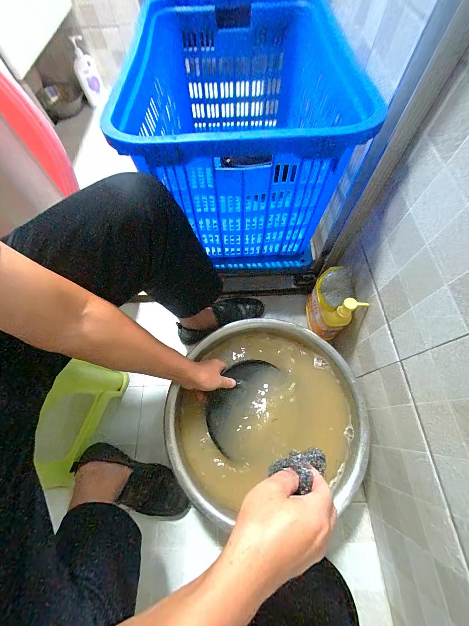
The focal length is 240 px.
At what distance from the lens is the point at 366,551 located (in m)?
0.56

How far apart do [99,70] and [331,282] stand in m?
1.65

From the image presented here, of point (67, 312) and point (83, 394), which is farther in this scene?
point (83, 394)

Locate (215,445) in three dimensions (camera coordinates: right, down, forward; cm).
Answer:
(-4.5, 30.7, 54.9)

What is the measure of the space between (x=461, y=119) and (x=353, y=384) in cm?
49.5

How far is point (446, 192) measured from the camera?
34.1 centimetres

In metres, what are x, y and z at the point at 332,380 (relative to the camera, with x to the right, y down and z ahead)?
(0.248, 0.169, 0.600)

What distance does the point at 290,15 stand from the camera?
647 mm

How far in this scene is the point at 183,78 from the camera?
818 mm

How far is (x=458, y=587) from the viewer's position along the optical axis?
34.3 cm

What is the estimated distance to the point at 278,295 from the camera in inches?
32.91

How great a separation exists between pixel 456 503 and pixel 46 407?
73.0 cm

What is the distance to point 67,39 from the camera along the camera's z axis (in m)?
1.09

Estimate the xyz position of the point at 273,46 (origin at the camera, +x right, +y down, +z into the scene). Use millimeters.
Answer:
(112, -765, 681)

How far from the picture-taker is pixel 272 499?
0.24 meters

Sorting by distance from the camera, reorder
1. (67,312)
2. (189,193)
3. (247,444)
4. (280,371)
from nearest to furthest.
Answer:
(67,312), (189,193), (247,444), (280,371)

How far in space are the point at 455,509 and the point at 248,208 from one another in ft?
1.99

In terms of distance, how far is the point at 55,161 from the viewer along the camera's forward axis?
1.956 feet

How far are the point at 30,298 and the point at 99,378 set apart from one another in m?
0.38

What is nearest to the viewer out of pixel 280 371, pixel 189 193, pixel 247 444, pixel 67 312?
pixel 67 312

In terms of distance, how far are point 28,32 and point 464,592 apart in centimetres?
180.7

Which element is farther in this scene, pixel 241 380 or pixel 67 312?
pixel 241 380

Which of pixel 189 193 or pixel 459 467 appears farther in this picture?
pixel 189 193
